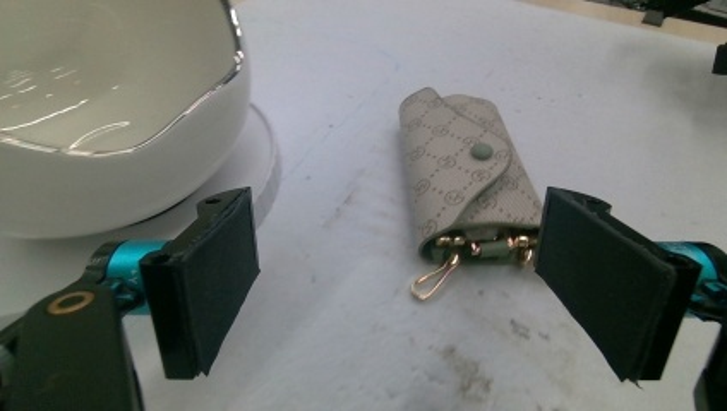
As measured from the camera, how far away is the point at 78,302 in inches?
2.42

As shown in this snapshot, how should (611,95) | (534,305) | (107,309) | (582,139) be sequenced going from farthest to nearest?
(611,95) > (582,139) > (534,305) > (107,309)

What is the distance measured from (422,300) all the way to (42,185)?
0.140m

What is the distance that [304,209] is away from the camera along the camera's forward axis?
0.192 metres

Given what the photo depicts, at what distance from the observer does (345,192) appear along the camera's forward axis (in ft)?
0.659

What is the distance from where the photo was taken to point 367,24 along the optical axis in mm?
356

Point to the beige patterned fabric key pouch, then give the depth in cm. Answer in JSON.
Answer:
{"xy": [460, 175], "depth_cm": 17.2}

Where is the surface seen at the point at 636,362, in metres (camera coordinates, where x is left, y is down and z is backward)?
(-0.052, 0.030, -0.071)

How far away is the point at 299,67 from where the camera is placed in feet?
0.960

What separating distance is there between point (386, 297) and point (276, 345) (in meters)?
0.049

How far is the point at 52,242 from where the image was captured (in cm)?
15.8

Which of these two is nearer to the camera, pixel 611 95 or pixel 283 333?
pixel 283 333

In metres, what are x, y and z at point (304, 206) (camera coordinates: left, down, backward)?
(0.031, 0.000, -0.193)

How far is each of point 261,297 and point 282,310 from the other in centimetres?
1.1

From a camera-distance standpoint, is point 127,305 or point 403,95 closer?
point 127,305

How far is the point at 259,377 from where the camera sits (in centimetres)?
13.6

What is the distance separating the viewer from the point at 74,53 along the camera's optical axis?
0.190 m

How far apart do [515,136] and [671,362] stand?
14.7 cm
